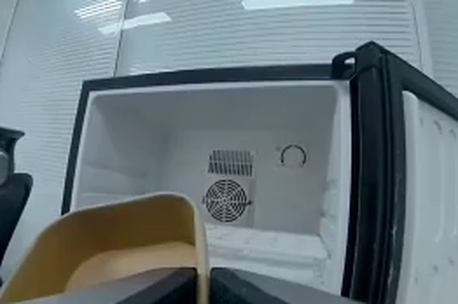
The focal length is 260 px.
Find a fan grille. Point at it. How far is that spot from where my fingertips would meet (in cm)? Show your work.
Where the fingertips would meet: at (186, 268), depth: about 10.7 cm
Fan grille: at (226, 200), depth: about 50.3 cm
Forward = object depth - fingertip depth = 50.3 - 10.7 = 39.6 cm
Right of the fingertips: about 5.3 cm
Down from the fingertips: about 5.5 cm
Distance = sqrt(forward^2 + right^2 + down^2) = sqrt(39.6^2 + 5.3^2 + 5.5^2) = 40.3 cm
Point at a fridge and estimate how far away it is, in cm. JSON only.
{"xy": [343, 175], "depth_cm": 26.2}
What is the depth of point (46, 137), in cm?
117.8
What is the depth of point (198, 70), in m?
0.35
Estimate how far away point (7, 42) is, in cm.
147.1
